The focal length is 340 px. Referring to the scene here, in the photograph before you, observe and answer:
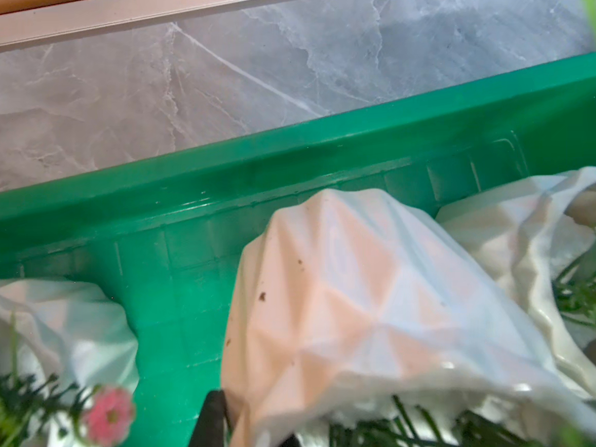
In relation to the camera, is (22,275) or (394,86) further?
(394,86)

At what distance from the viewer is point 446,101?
16.6 cm

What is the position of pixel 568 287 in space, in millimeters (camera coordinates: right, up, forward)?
(92, -21, 138)

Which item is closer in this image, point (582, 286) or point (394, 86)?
point (582, 286)

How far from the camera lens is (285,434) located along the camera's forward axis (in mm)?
70

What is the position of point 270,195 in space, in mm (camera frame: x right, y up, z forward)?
(-18, 16, 206)

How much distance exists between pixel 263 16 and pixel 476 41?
0.462 feet

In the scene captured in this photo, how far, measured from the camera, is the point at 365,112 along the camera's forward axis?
0.522ft

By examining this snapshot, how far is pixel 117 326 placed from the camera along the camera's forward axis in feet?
0.544

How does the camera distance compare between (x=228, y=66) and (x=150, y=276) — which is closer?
(x=150, y=276)

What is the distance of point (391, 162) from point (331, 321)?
0.521ft

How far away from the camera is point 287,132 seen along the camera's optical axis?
5.98 inches

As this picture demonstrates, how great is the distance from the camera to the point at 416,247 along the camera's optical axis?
0.326ft

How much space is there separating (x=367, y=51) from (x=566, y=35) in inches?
5.28

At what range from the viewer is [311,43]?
8.87 inches

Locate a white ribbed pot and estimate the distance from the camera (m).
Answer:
(349, 294), 0.083 m

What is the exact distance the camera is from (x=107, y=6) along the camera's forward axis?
21.6 centimetres

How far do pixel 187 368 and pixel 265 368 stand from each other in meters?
0.132

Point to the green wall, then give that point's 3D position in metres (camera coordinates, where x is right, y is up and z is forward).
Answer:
(189,209), at (-0.065, 0.008, 0.196)
